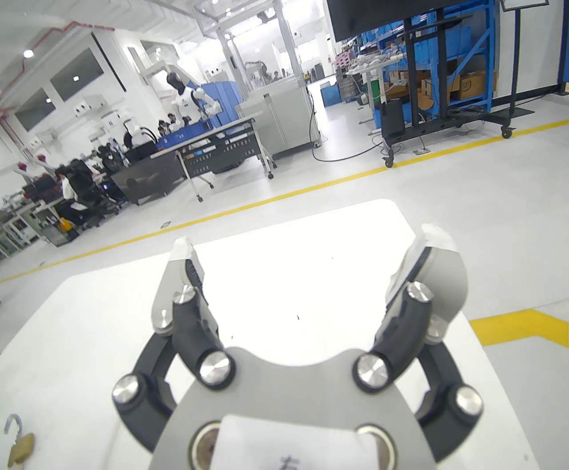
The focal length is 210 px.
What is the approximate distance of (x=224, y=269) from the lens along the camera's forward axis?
1.393 ft

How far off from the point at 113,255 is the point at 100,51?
14.410 feet

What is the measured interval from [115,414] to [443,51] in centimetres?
253.2

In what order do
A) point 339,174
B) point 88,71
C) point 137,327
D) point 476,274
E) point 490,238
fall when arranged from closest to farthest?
point 137,327 → point 476,274 → point 490,238 → point 339,174 → point 88,71

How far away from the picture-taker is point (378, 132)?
2.665 metres

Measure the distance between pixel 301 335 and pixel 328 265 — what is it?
11.8 cm

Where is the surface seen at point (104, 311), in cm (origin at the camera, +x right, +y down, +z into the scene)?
(-41.6, 19.8, 44.7)

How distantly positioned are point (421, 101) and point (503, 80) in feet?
2.350

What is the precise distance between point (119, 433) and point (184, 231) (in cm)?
225.6

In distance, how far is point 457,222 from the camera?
111.7cm

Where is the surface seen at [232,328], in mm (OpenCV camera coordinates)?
(-84, 156, 311)

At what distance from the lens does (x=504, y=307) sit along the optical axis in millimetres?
727

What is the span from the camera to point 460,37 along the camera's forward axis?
1.806 meters

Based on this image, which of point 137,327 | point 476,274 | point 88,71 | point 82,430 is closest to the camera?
point 82,430

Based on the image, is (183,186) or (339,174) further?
(183,186)

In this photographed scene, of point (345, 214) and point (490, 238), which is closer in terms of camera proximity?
point (345, 214)

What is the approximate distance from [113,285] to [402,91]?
120.97 inches

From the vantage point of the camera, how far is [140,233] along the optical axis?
272.5cm

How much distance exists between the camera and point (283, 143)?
293.5cm

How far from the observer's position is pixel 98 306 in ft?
1.549

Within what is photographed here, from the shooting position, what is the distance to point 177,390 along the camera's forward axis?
26.3cm

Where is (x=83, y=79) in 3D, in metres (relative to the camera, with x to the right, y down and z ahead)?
(-4.411, -3.051, 4.072)

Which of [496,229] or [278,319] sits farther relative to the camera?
[496,229]
